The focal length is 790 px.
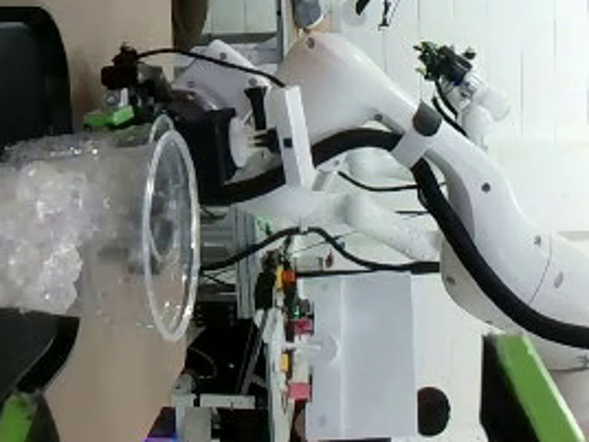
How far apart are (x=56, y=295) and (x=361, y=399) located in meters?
2.374

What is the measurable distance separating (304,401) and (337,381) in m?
0.142

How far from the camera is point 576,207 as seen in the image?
171.97 inches

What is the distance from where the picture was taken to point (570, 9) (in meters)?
4.071

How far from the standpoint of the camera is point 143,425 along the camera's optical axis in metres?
0.830

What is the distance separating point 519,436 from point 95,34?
0.595 m

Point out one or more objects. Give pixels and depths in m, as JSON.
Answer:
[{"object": "taller cup", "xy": [23, 238], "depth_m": 0.312}]

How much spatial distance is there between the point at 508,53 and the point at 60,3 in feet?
12.878

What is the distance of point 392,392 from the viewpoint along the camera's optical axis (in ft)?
8.520

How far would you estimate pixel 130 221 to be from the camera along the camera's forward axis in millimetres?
304

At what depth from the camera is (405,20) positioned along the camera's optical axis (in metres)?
4.169

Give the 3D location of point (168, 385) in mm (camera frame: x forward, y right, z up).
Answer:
(931, -150, -199)

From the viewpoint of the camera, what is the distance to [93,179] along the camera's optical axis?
0.315m

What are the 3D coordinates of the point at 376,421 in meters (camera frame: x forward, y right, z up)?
(2.555, 0.274, -0.662)

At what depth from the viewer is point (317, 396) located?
263.9 centimetres
